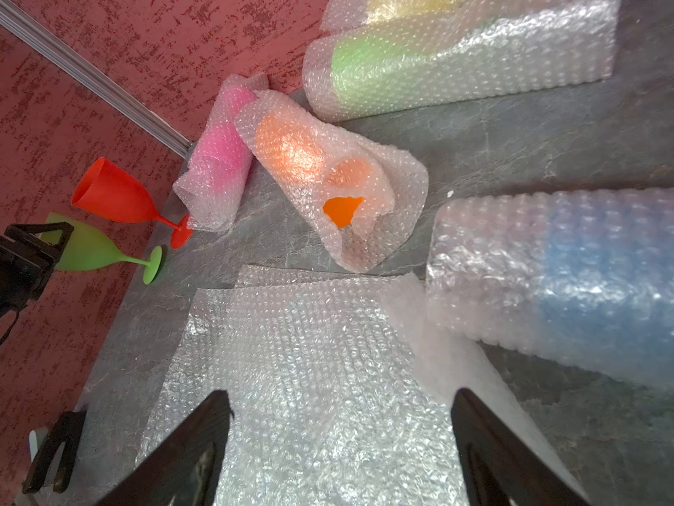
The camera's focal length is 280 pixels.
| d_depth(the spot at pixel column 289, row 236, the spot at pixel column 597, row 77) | 15.9 cm. |
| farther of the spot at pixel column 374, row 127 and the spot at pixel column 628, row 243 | The spot at pixel column 374, row 127. |
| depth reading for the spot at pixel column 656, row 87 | 22.1 cm. |
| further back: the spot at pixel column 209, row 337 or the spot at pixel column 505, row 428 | The spot at pixel column 209, row 337. |
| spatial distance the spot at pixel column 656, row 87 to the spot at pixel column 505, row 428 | 30.1 cm. |
